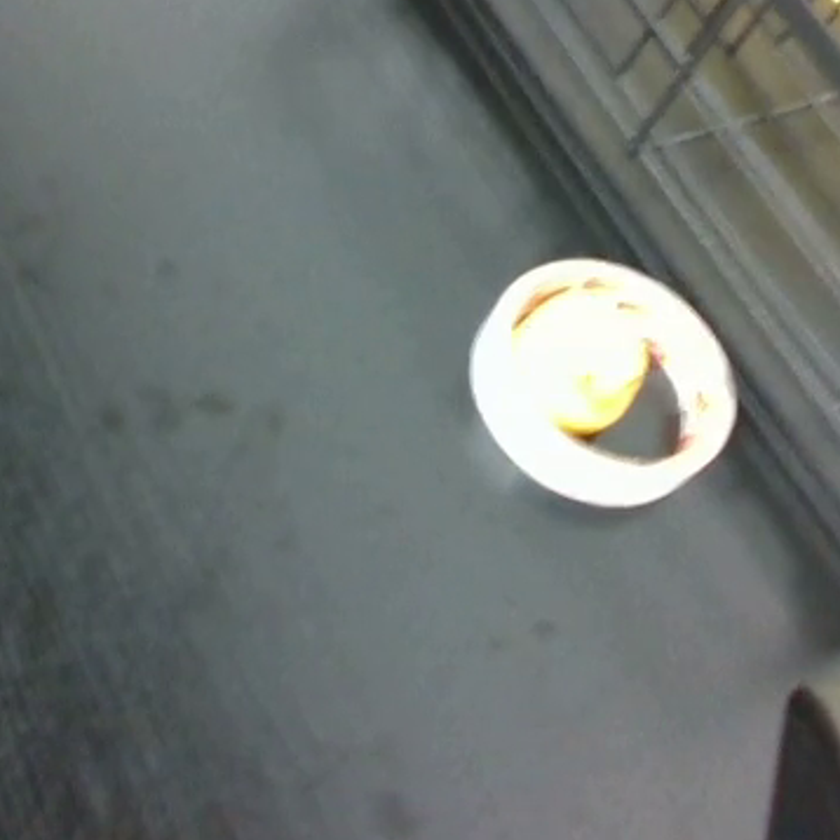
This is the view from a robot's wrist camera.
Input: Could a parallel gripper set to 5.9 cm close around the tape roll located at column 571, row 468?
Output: No
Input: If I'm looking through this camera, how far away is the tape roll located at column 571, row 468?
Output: 0.488 m
